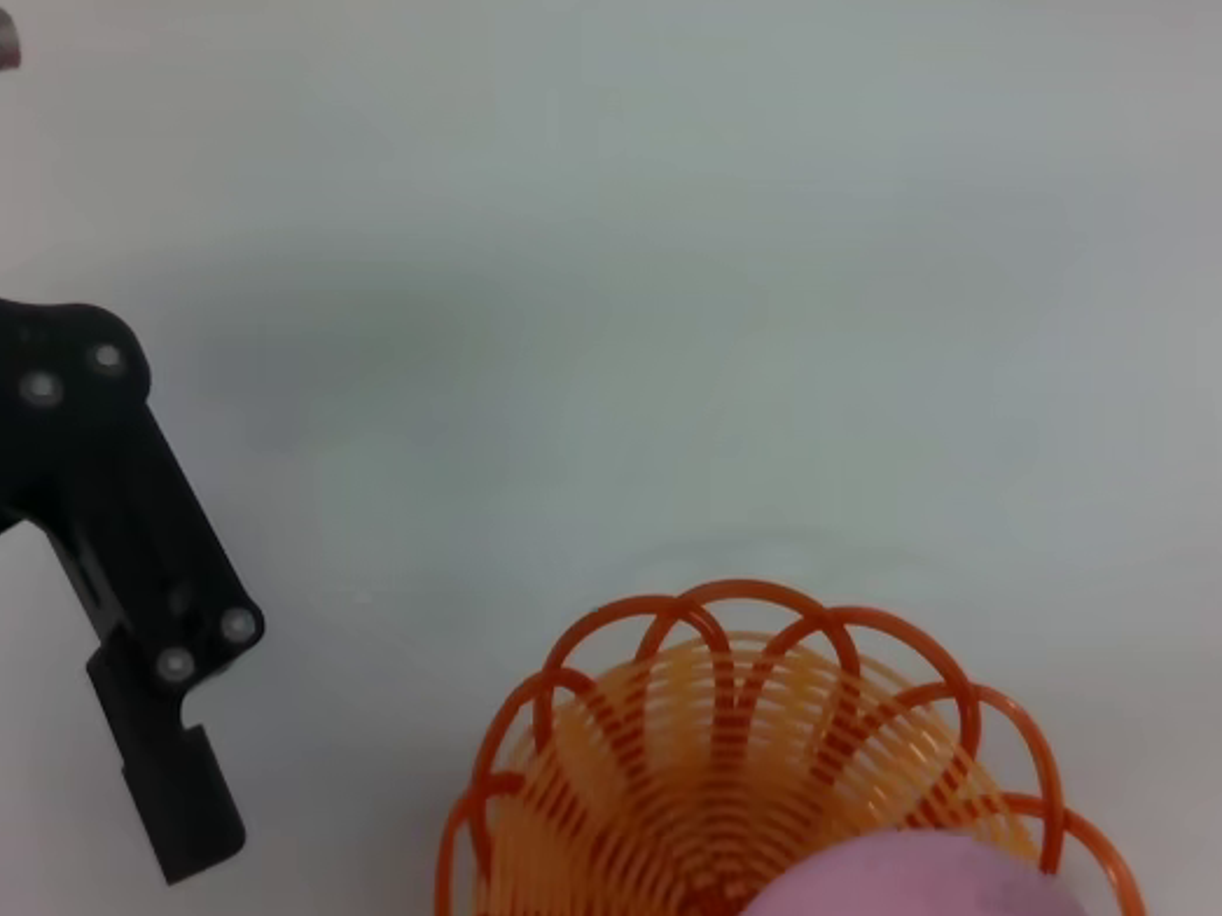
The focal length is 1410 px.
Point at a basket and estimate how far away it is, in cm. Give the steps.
Position in the image: (662, 788)
Endpoints: (473, 782), (1059, 782)
Size in pixels = 1059 − 473 = 586 px
Real size ≈ 11.1 cm
Distance from the camera = focal length × real size ÷ size in pixels = 1410 × 11.1 ÷ 586 = 26.7 cm
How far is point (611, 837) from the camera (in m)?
0.287
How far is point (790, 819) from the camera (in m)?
0.292
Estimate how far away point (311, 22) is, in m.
0.455
